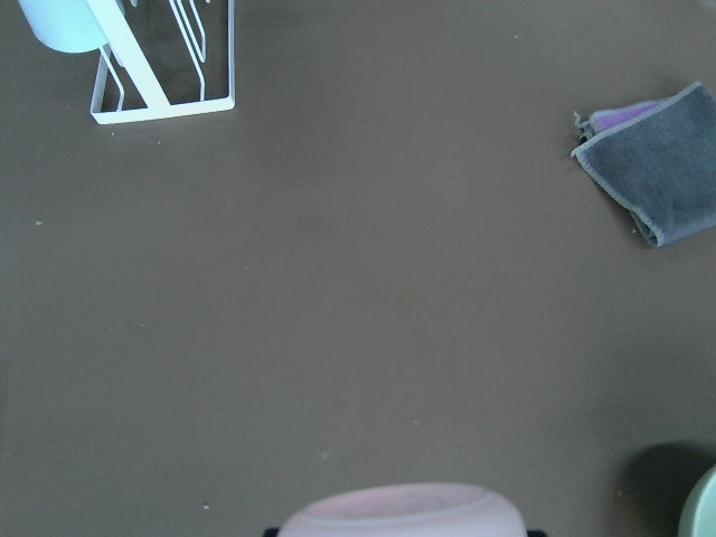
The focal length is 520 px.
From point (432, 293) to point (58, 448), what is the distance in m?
0.29

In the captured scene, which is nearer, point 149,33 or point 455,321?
point 455,321

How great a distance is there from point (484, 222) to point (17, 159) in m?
0.43

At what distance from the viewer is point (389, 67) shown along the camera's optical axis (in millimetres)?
494

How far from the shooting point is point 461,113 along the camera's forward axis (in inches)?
18.34

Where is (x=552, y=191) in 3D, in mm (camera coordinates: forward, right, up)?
(426, 159, 62)

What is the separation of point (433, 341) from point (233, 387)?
149 millimetres

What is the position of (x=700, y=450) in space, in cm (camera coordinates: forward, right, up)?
(33.8, 22.4, -12.1)

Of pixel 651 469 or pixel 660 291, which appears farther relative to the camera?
pixel 660 291

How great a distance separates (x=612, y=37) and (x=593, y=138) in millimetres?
131

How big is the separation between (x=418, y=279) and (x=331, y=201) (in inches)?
3.96

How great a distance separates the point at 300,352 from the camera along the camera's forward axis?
382mm

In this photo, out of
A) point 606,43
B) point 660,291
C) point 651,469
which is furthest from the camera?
point 606,43

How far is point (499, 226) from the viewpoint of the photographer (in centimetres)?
41.6

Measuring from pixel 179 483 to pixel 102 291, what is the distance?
16.5 centimetres

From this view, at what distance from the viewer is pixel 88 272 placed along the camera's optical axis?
1.383ft

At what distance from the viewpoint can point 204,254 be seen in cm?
42.2

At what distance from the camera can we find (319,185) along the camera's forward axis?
1.454ft

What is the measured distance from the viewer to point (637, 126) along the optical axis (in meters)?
0.44

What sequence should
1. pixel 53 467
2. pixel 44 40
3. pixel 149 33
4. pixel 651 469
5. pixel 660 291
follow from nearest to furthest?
pixel 651 469
pixel 53 467
pixel 660 291
pixel 44 40
pixel 149 33

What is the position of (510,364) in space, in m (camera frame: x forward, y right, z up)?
(0.370, 0.108, -0.070)

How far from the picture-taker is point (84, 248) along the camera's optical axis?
431mm

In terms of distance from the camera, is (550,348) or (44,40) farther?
(44,40)
